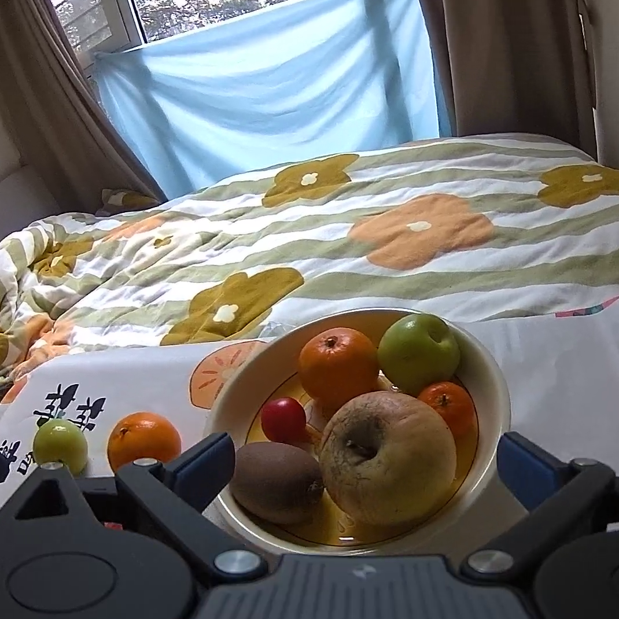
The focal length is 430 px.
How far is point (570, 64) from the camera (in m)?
1.041
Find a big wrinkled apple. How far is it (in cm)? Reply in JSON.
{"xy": [385, 459], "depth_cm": 19.8}
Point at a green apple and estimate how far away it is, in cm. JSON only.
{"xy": [418, 352], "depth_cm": 27.3}
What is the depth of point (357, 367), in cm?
28.7
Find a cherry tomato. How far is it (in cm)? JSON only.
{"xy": [284, 419], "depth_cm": 28.3}
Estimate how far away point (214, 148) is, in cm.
152.2
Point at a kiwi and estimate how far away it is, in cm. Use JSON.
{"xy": [276, 482], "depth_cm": 23.1}
